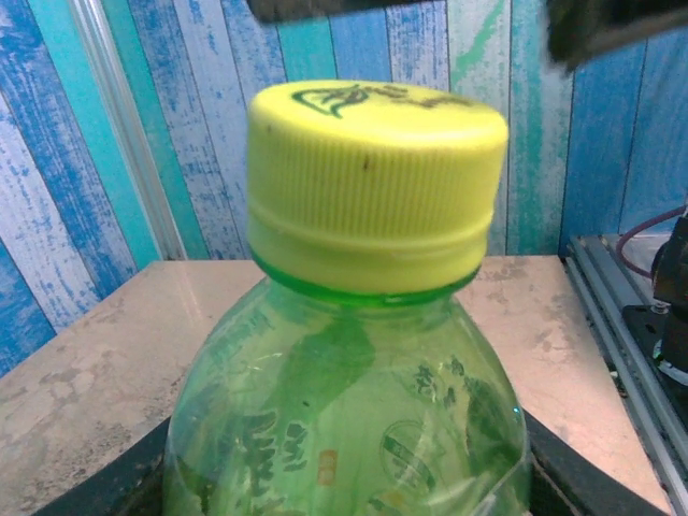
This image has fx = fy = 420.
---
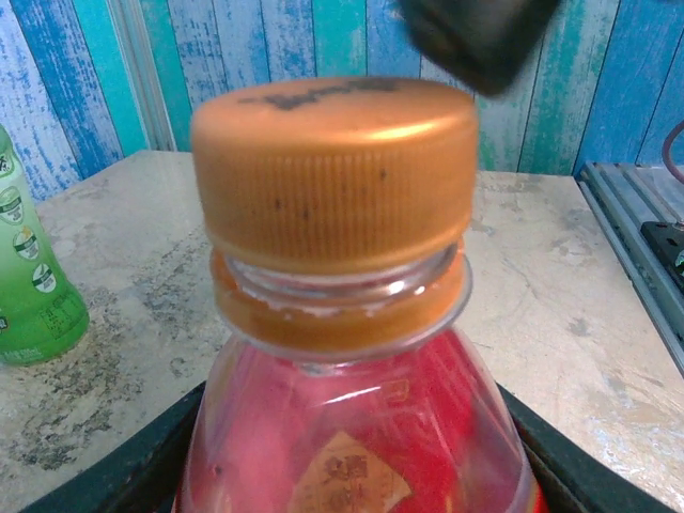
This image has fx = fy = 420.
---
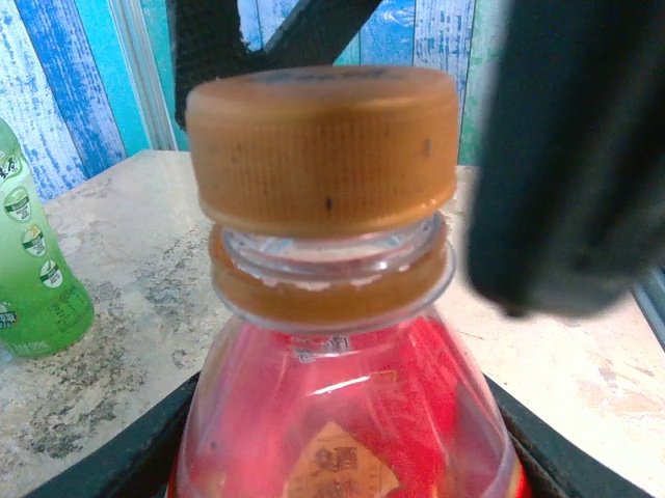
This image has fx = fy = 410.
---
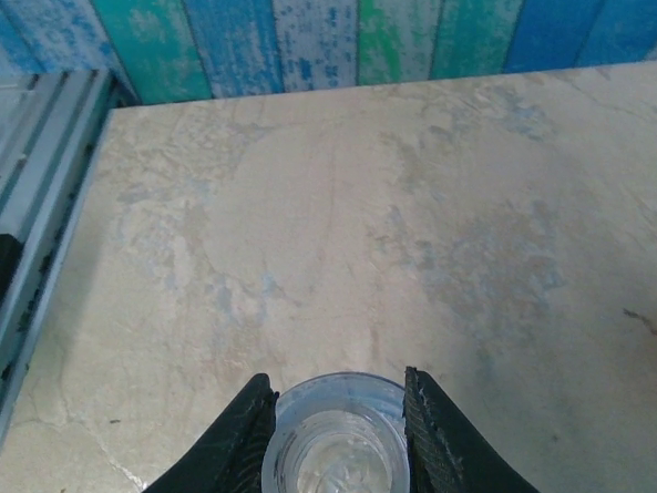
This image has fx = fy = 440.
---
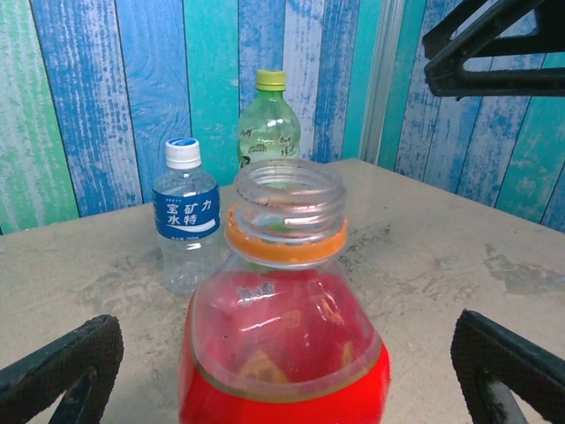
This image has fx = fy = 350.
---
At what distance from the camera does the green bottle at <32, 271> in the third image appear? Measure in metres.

I'd say 0.287 m.

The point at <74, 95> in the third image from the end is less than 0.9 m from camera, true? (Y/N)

Y

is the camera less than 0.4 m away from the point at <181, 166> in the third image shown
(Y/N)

N

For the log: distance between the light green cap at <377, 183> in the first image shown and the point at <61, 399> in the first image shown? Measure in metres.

They're about 0.569 m apart.

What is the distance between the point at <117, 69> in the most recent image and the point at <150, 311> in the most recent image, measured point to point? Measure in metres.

Around 0.348 m.

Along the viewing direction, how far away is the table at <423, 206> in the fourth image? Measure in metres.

0.316 m, roughly.

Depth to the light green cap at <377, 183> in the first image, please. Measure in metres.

That's 0.048 m.

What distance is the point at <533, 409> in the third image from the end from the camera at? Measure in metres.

Close to 0.260 m.

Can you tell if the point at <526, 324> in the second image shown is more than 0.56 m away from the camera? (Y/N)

N

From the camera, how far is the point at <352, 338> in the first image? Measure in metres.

I'd say 0.056 m.

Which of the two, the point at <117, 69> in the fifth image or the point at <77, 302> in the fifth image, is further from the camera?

the point at <117, 69> in the fifth image

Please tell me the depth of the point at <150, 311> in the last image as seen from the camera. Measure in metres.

About 0.340 m from the camera.

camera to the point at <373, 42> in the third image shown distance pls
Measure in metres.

Roughly 0.610 m.

